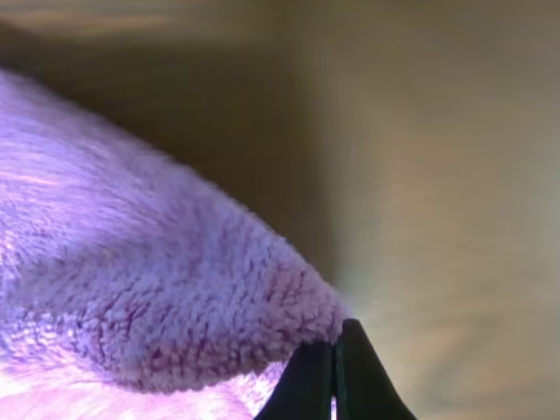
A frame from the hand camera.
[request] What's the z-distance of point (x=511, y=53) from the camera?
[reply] 17.7 cm
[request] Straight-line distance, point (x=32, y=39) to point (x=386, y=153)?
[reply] 14.6 cm
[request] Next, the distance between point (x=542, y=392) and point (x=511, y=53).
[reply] 18.7 cm
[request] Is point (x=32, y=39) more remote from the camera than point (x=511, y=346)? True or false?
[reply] false
